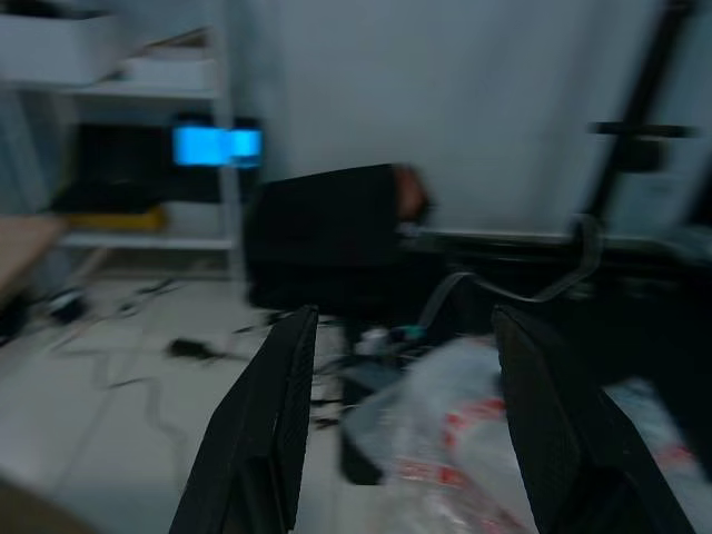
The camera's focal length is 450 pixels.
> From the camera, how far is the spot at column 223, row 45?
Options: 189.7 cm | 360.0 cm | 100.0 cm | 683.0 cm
100.0 cm
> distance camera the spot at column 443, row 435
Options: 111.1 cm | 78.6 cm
78.6 cm
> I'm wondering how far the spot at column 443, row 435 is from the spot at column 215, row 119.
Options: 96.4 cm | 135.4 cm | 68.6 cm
96.4 cm
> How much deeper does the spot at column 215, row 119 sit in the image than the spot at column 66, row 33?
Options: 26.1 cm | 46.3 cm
26.1 cm
